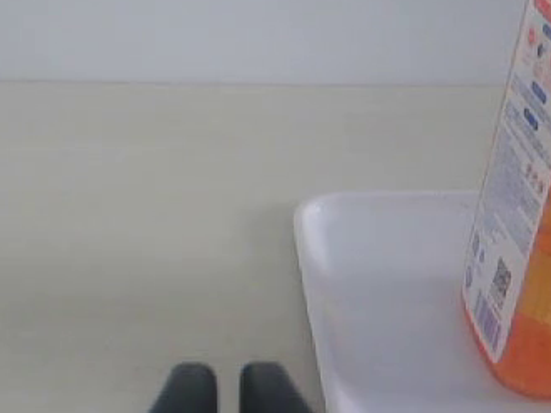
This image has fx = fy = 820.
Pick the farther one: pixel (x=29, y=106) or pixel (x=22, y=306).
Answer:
pixel (x=29, y=106)
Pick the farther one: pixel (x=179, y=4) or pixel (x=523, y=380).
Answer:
pixel (x=179, y=4)
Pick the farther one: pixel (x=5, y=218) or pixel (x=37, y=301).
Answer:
pixel (x=5, y=218)
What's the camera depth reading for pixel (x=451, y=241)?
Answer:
19.0 in
